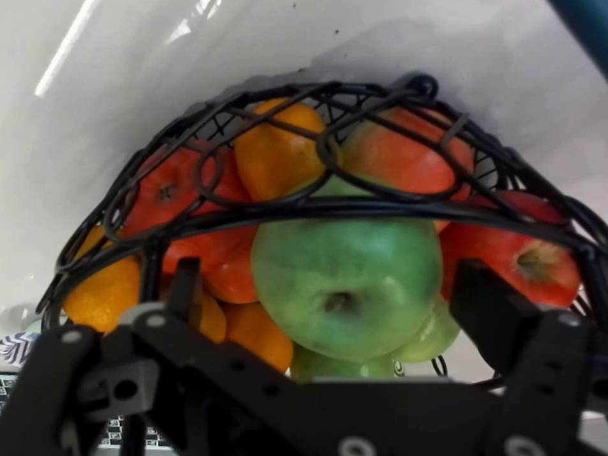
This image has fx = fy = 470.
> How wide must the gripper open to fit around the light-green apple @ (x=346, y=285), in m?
Approximately 0.065 m.
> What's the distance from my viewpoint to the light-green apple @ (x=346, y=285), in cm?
It's 15.5 cm away.
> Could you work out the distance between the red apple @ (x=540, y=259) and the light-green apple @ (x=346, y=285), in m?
Around 0.121 m.
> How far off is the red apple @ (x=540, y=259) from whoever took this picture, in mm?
The camera is 217 mm from the red apple @ (x=540, y=259).
